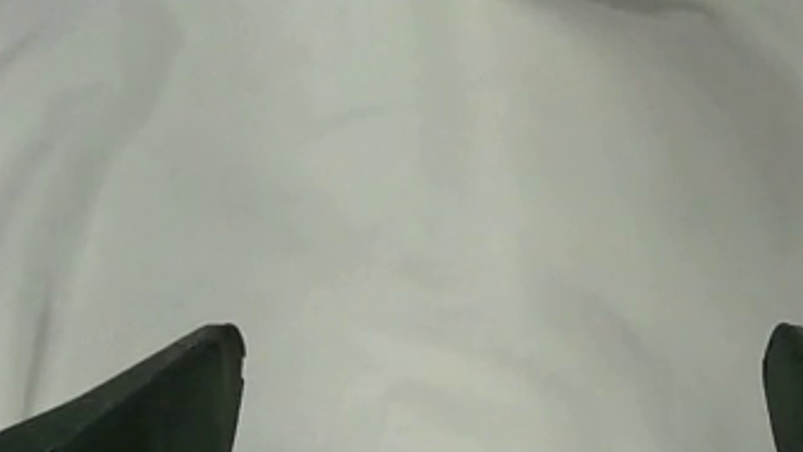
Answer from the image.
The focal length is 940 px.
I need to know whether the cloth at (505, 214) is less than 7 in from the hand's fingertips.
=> No
